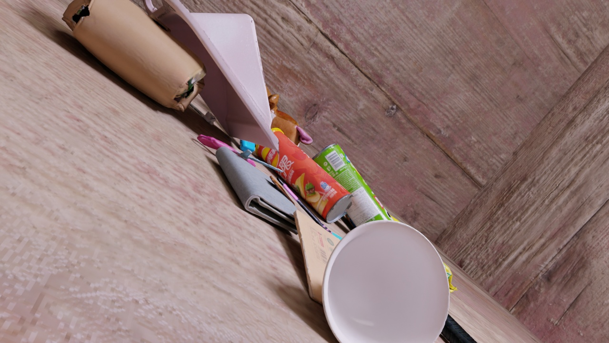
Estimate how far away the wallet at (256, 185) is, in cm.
56.4
